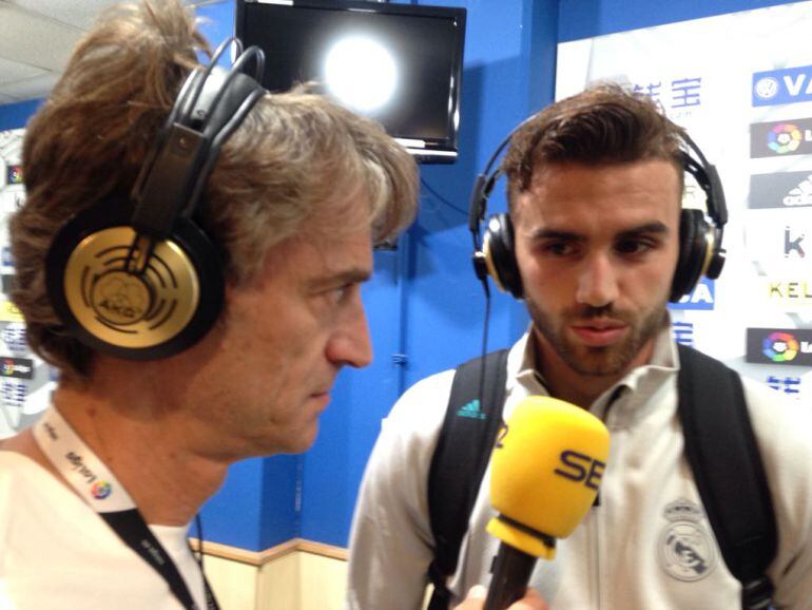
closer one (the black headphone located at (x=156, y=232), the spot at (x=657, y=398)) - the black headphone located at (x=156, y=232)
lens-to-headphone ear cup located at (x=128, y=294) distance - 66.1 cm
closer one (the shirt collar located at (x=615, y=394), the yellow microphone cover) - the yellow microphone cover
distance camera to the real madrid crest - 86.1 cm
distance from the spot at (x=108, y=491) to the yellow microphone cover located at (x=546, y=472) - 29.3 cm
